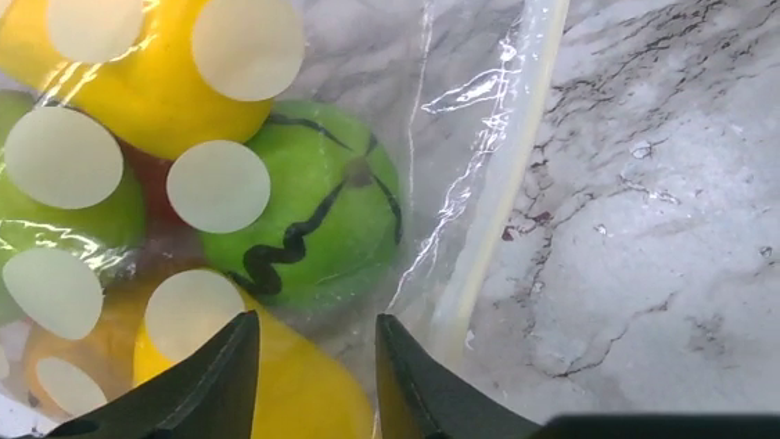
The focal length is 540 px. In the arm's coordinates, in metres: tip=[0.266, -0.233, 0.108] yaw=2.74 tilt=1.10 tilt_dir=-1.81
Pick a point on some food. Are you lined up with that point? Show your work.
Food: pixel (326, 236)
Spot straight below the gripper: (393, 341)
Error right in the image ~ -0.004 m
Error up in the image ~ 0.030 m
Image right, in the arm's axes = (cos(yaw), sin(yaw)) = (cos(2.74), sin(2.74)) = (-0.920, 0.391)
Image up, in the arm's axes = (-sin(yaw), cos(yaw)) = (-0.391, -0.920)
Move = error right * image right + error up * image up = -0.004 * (-0.920, 0.391) + 0.030 * (-0.391, -0.920) = (-0.008, -0.029) m
New position = tip + move = (0.266, -0.233) + (-0.008, -0.029) = (0.258, -0.262) m
Distance to move = sqrt((-0.008)**2 + (-0.029)**2) = 0.030 m
Lined up (within 0.02 m)? 0.030 >= 0.02, so no
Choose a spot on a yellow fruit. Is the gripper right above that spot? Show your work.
Yellow fruit: pixel (150, 94)
Spot straight below the gripper: (393, 341)
Error right in the image ~ -0.034 m
Error up in the image ~ 0.059 m
Image right, in the arm's axes = (cos(yaw), sin(yaw)) = (cos(2.74), sin(2.74)) = (-0.920, 0.391)
Image up, in the arm's axes = (-sin(yaw), cos(yaw)) = (-0.391, -0.920)
Move = error right * image right + error up * image up = -0.034 * (-0.920, 0.391) + 0.059 * (-0.391, -0.920) = (0.008, -0.068) m
New position = tip + move = (0.266, -0.233) + (0.008, -0.068) = (0.274, -0.301) m
Distance to move = sqrt(0.008**2 + (-0.068)**2) = 0.068 m
Lined up (within 0.02 m)? 0.068 >= 0.02, so no
